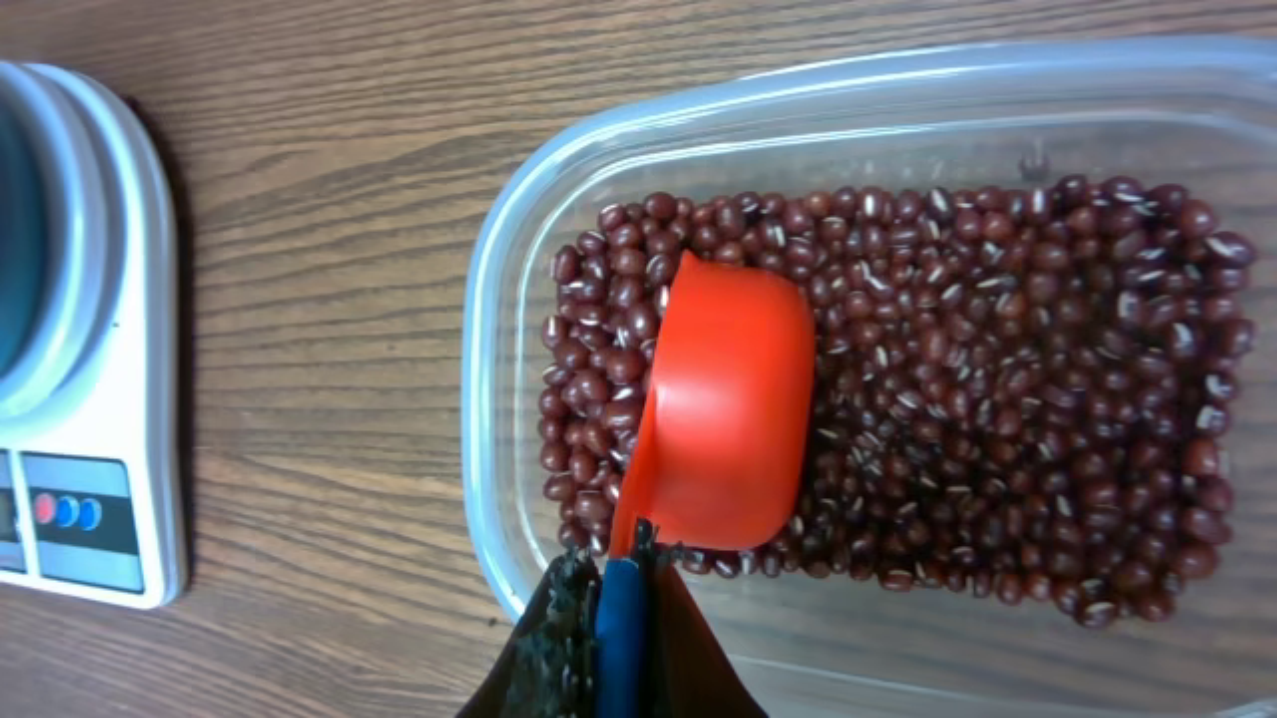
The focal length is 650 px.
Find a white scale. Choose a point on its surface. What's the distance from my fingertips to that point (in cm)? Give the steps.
Where the fingertips would meet: at (632, 594), depth ≈ 9.5 cm
White scale: at (90, 489), depth ≈ 25.8 cm
Ahead = object depth - fingertip depth = 25.8 - 9.5 = 16.3 cm
Right of the fingertips ≈ -21.8 cm
Down from the fingertips ≈ 1.9 cm
Total distance = √(ahead² + right² + down²) = √(16.3² + (-21.8)² + 1.9²) = 27.3 cm
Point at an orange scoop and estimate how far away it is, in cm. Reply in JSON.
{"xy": [715, 461], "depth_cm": 12.7}
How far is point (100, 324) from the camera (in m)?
0.24
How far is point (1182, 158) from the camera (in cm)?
12.9
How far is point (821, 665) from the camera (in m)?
0.18
